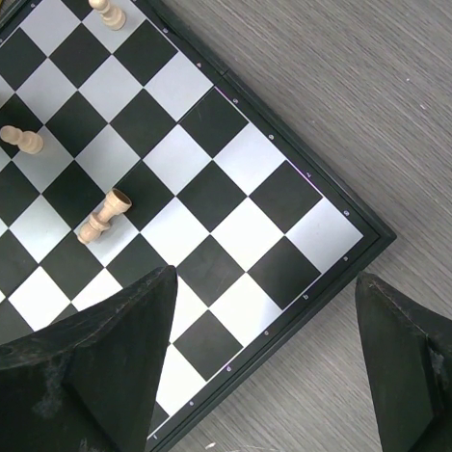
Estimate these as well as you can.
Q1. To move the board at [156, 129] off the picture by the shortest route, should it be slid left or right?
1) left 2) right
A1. 1

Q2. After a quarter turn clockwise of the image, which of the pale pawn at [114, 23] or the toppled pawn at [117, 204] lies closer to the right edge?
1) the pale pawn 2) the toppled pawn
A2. 1

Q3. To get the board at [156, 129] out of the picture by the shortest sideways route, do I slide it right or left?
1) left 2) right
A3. 1

